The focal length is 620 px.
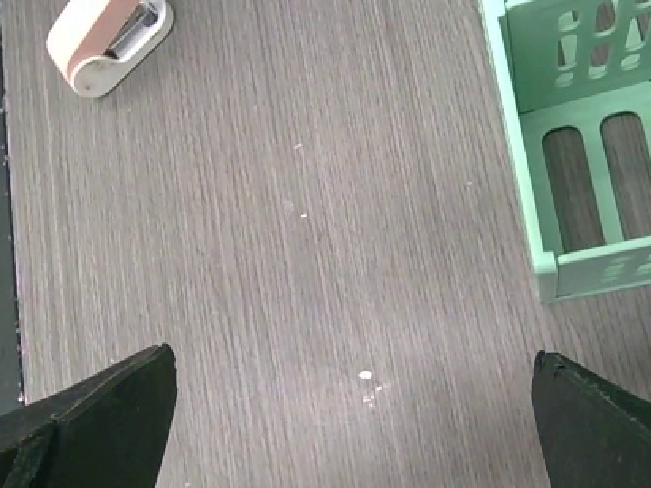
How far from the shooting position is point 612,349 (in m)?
0.240

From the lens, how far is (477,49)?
284mm

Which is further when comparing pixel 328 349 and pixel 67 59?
pixel 67 59

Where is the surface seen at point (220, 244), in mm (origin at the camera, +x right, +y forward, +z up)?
(-51, 310, -1)

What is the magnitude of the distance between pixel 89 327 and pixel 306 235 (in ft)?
0.420

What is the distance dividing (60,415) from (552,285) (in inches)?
6.03

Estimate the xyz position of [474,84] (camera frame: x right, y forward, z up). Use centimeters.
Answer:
(6.7, 28.1, 7.1)

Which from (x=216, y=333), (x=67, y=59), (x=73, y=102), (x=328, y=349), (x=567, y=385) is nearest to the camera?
(x=567, y=385)

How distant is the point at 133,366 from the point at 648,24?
217mm

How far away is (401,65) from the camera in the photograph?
29.5 centimetres

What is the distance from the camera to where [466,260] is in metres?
0.267

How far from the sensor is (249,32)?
0.327 meters

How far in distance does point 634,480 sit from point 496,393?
16.7 cm

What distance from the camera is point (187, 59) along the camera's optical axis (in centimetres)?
33.8

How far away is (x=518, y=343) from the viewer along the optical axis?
0.253 m

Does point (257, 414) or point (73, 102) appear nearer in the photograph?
point (257, 414)

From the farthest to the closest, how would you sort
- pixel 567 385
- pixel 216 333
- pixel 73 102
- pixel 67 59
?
pixel 73 102
pixel 67 59
pixel 216 333
pixel 567 385

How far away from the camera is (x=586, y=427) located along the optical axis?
0.109 metres

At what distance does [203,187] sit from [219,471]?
13.9 cm

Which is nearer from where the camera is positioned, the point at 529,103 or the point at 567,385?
the point at 567,385

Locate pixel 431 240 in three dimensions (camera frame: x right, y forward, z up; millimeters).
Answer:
(47, 274, 1)

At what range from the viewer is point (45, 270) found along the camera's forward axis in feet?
1.130

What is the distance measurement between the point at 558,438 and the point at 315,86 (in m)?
0.225
